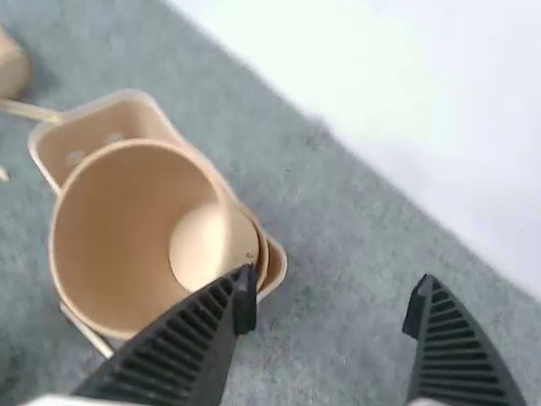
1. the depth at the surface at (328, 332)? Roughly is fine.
39cm
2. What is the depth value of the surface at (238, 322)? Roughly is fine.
12cm
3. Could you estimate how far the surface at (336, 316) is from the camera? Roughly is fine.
40cm
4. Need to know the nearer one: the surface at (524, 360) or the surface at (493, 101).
the surface at (493, 101)
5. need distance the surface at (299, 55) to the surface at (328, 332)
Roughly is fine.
28cm
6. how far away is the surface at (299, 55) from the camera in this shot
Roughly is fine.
45cm
